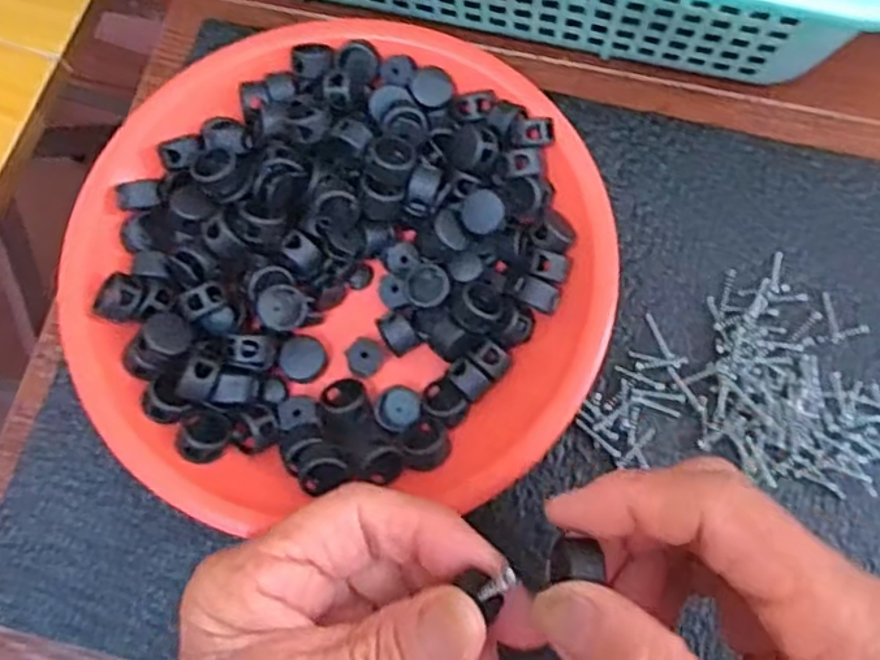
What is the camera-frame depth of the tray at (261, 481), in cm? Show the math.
Edges: (55, 276), (620, 276)
True span across the view ≈ 21.0 cm
Span in pixels = 620 - 55 = 565 px
Focal length ≈ 780 px
Depth = focal length × true span / span in pixels = 780 × 21.0 / 565 = 29.0 cm
